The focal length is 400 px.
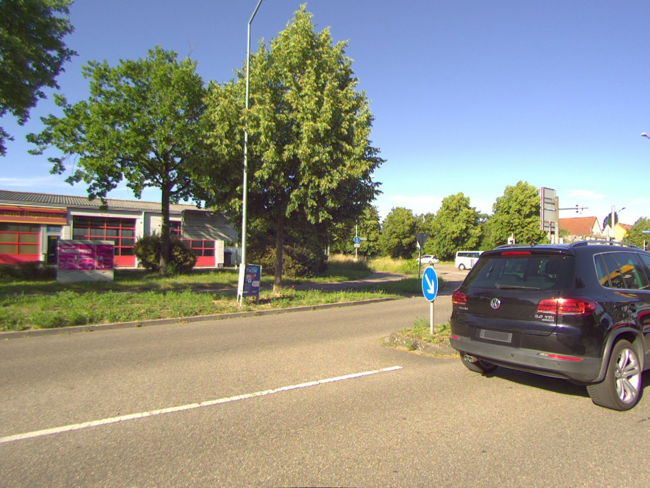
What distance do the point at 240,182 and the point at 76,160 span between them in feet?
28.5

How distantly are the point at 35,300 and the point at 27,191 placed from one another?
26.6 meters

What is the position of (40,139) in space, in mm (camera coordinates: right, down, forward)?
(-12674, -4475, 17624)

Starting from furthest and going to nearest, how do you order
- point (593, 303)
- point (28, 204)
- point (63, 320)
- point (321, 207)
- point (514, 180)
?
point (514, 180) > point (28, 204) > point (321, 207) > point (63, 320) > point (593, 303)

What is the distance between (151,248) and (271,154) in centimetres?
1051

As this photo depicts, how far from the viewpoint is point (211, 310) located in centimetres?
1052

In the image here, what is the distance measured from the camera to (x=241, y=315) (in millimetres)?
10195

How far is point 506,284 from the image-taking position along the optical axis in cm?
423

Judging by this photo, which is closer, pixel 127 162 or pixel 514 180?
pixel 127 162

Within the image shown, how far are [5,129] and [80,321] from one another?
16.0ft

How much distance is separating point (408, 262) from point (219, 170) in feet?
87.4

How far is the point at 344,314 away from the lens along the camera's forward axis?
10.6 metres

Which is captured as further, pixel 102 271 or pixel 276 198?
pixel 102 271

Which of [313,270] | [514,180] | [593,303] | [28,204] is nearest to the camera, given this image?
[593,303]

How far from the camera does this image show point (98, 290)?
1240 centimetres

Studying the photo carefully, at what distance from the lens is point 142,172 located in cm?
1800

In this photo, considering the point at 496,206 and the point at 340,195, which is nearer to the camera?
the point at 340,195

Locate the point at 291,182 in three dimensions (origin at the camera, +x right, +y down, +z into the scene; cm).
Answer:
(-117, -204, 1383)

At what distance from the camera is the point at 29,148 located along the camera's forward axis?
1649 centimetres

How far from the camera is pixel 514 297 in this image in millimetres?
4246

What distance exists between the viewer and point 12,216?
24870 mm

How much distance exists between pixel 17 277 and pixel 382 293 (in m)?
14.8

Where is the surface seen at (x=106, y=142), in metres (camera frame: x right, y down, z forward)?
(-8.85, -3.97, 16.10)
